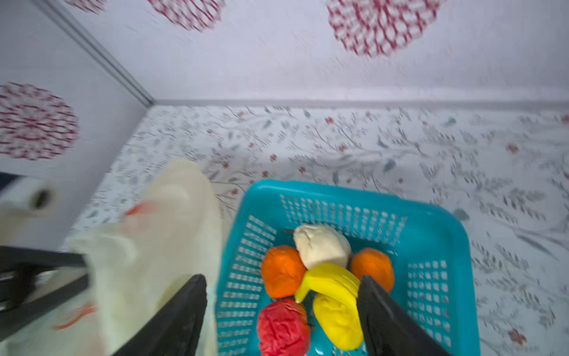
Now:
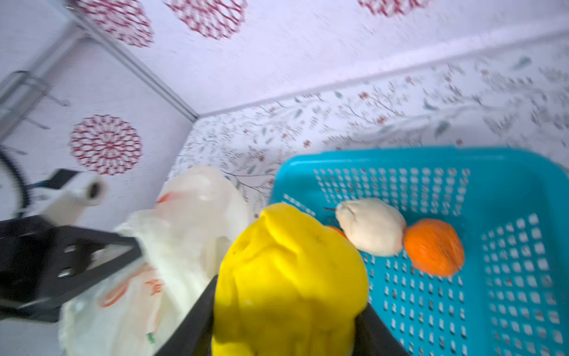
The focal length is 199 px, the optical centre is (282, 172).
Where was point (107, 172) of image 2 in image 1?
[25, 156]
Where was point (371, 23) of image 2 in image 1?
[343, 56]
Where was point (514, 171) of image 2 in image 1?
[436, 224]
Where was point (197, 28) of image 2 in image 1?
[164, 12]
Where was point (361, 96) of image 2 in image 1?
[327, 121]
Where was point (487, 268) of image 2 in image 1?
[409, 292]
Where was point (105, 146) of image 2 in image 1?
[25, 124]
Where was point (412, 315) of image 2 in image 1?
hidden
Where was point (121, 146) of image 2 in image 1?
[49, 125]
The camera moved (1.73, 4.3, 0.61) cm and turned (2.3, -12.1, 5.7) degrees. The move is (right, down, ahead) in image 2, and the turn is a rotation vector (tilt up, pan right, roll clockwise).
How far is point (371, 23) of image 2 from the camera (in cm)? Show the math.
Same point in image 1: (343, 56)
Lens distortion: small, but non-square pixels can throw off triangulation
Depth: about 37.5 cm
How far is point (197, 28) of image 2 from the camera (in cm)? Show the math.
Same point in image 1: (164, 12)
Lens distortion: small, but non-square pixels can throw off triangulation
Depth: about 48.5 cm
